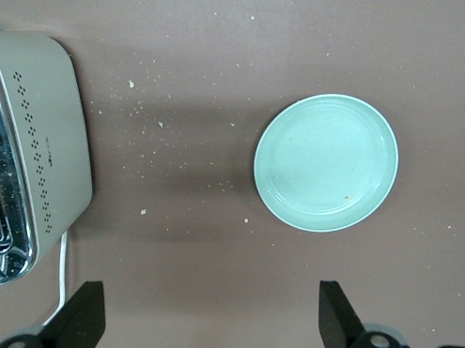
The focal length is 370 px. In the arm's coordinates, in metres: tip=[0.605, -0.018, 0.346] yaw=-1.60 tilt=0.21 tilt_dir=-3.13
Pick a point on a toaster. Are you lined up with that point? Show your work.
Toaster: at (27, 158)
Spot straight below the gripper: (226, 121)
Offset right in the image ≈ -0.184 m
Offset up in the image ≈ 0.005 m (as if seen from straight overhead; perspective puts the point's pixel below the landing spot)
Image right, in the arm's axes = (cos(yaw), sin(yaw)) = (cos(-1.60), sin(-1.60)) = (-0.029, -1.000)
Image up, in the arm's axes = (-sin(yaw), cos(yaw)) = (1.000, -0.029)
Move = offset right × image right + offset up × image up = -0.184 × (-0.029, -1.000) + 0.005 × (1.000, -0.029) = (0.010, 0.184) m
Goal = tip + move = (0.605, -0.018) + (0.010, 0.184) = (0.615, 0.166) m
Distance to move = √(0.010² + 0.184²) = 0.184 m
Lined up (within 0.02 m)? 0.184 ≥ 0.02, so no
